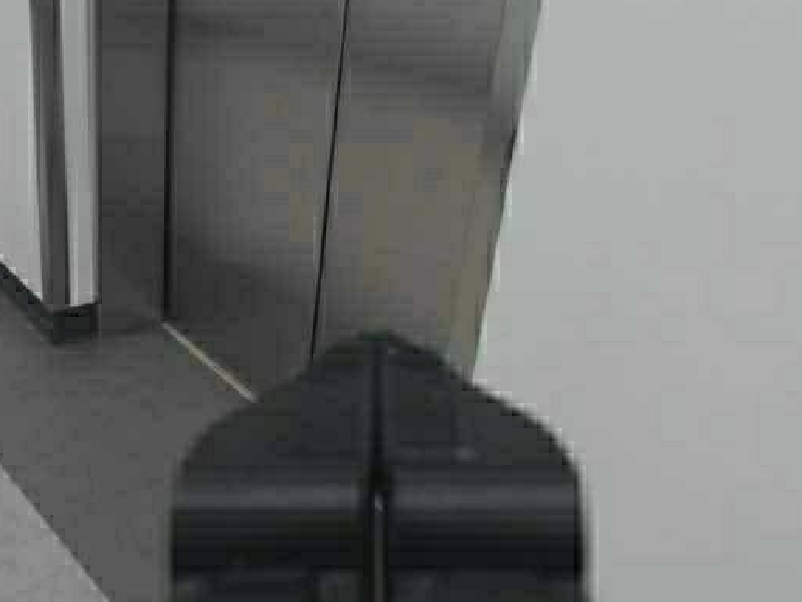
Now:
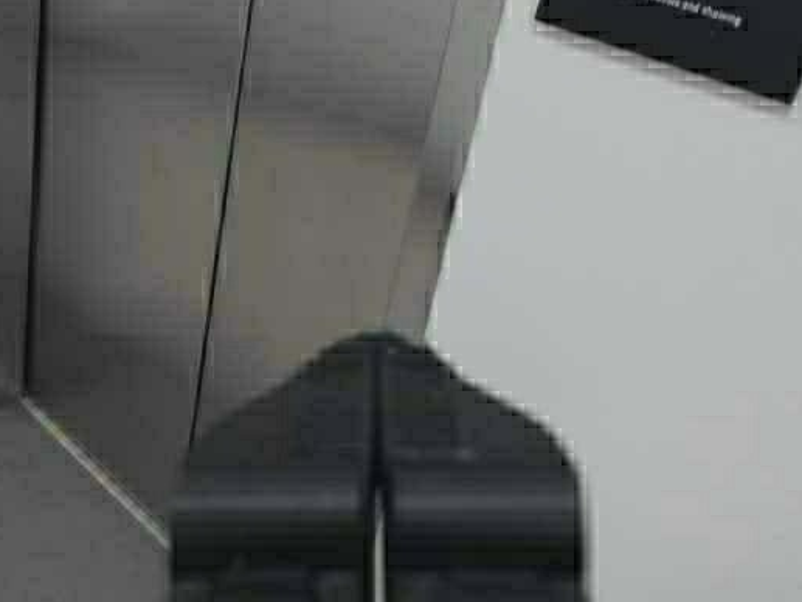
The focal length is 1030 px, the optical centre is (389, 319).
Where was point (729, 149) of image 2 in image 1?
[729, 12]
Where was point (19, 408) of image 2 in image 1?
[160, 331]
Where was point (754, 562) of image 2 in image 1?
[766, 341]
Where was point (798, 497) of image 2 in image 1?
[795, 282]
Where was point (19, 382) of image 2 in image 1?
[159, 308]
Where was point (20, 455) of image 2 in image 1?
[166, 368]
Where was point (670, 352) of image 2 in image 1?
[694, 181]
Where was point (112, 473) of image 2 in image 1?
[245, 381]
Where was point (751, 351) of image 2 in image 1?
[754, 171]
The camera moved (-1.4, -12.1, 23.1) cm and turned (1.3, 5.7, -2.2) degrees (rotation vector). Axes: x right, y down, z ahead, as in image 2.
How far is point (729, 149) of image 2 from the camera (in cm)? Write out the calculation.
In image 1: (729, 12)
Lens distortion: small
With the camera's turn undone = (729, 12) rotated by (-1.3, -5.7, 2.2) degrees = (627, 56)
Parallax in x = 627 - 729 = -102 px
Pixels from centre = 627 - 389 = 238 px
Depth = (focal length × move right - pixels from centre × move ahead) / parallax = (1030 × (-1.4) - 238 × 23.1) / (-102) = (-1442 - 5497.8) / (-102) = -6939.8 / (-102) = 68.0 cm
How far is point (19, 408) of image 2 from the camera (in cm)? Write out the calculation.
In image 1: (160, 331)
Lens distortion: small
With the camera's turn undone = (160, 331) rotated by (-1.3, -5.7, 2.2) degrees = (49, 344)
Parallax in y = 344 - 408 = -64 px
Pixels from centre = 344 - 319 = 25 px
Depth = (focal length × move down - pixels from centre × move ahead) / parallax = (1030 × (-12.1) - 25 × 23.1) / (-64) = (-12463 - 577.5) / (-64) = -13040.5 / (-64) = 203.8 cm
